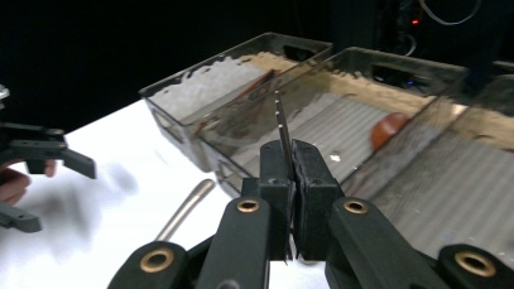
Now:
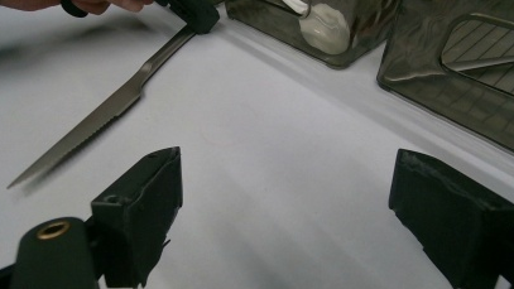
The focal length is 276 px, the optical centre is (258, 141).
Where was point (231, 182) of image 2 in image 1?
out of view
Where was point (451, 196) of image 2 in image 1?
on the gripper
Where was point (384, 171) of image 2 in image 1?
out of view
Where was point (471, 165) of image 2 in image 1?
out of view
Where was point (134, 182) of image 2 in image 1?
on the gripper
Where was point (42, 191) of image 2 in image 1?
out of view
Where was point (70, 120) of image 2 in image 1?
out of view
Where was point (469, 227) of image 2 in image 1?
on the gripper
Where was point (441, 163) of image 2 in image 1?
on the gripper
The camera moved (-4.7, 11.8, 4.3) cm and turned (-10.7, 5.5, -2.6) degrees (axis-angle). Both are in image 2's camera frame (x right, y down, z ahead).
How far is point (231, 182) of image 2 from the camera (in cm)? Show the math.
Same point in image 1: out of view, so can't triangulate
Depth by eye ≈ 15.4 cm
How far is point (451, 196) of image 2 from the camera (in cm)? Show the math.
Same point in image 1: it moves with the camera, so can't triangulate
Depth by eye ≈ 6.9 cm
